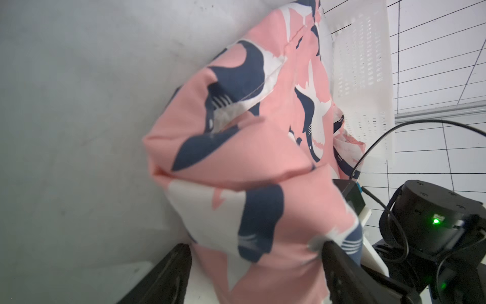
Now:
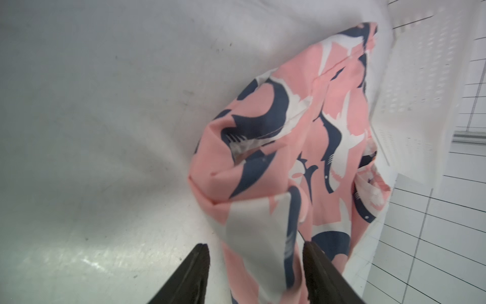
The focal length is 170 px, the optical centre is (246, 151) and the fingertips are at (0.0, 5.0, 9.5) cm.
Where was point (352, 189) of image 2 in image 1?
[334, 153]
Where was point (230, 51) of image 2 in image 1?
[212, 12]
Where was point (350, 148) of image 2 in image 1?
[323, 115]
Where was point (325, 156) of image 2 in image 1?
[305, 127]
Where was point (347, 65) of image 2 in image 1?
[305, 34]
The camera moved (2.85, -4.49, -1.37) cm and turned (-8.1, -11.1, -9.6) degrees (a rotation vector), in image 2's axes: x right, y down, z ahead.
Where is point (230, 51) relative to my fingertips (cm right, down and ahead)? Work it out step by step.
Match in image 1: (212, 12)
Lens distortion: small
Without the rotation = (212, 12) rotated by (8.1, 11.1, 9.6) degrees = (272, -34)
Disparity in y = -34 − 51 = -85 px
Pixels from centre = -34 − 151 = -185 px
Depth = (focal length × move down − pixels from centre × move ahead) / disparity = (170 × (-4.49) − (-185) × (-1.37)) / (-85) = (-763.3 − 253.45) / (-85) = -1016.75 / (-85) = 12.0 cm
Right of the camera ≈ -1.1 cm
Down from the camera ≈ -6.6 cm
Offset = (right, down, depth) − fingertips = (-1.1, -6.6, 12.0) − (0.0, 5.0, 9.5) = (-1.1, -11.6, 2.5) cm
Between the fingers? no
